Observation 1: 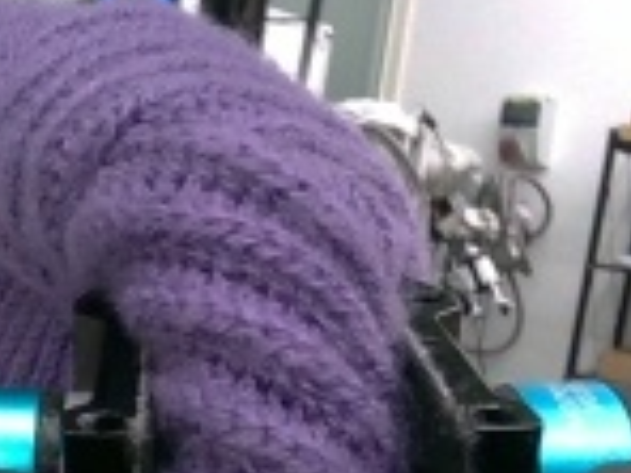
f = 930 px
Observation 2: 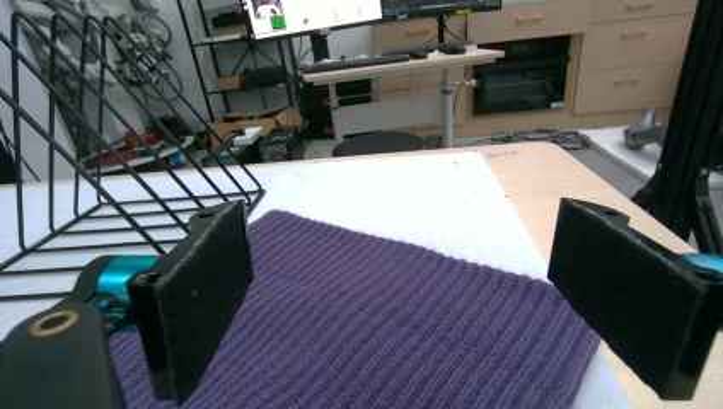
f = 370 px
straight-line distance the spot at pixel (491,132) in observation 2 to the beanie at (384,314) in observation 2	2.68 metres
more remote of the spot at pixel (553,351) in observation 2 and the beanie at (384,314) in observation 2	the beanie at (384,314) in observation 2
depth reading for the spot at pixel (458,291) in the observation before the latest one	3.21 metres
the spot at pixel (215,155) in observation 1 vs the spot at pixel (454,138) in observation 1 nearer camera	the spot at pixel (215,155) in observation 1
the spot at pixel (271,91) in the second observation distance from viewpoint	3.28 metres
